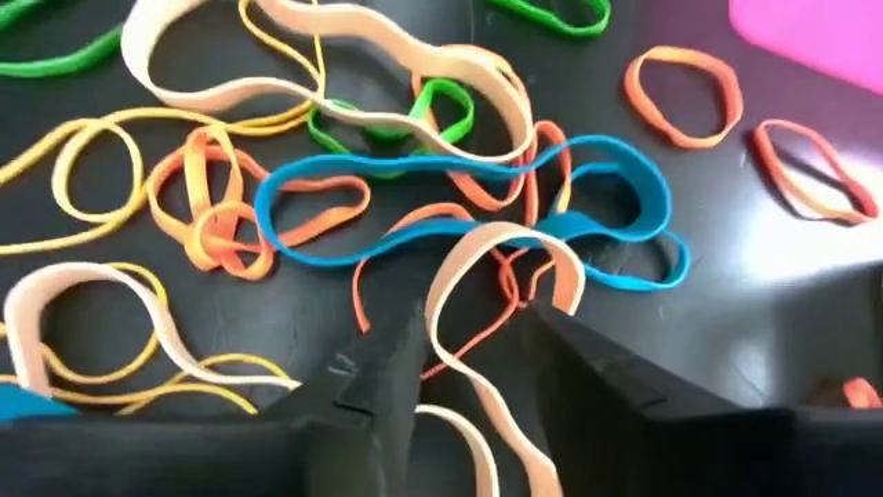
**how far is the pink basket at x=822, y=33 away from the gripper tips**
Roughly 0.247 m.

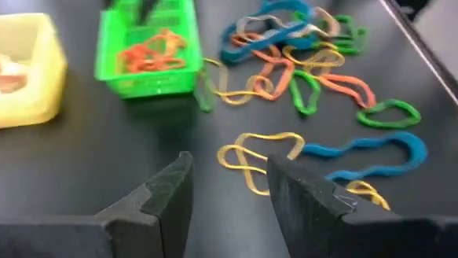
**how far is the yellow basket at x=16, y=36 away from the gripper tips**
Roughly 0.358 m.

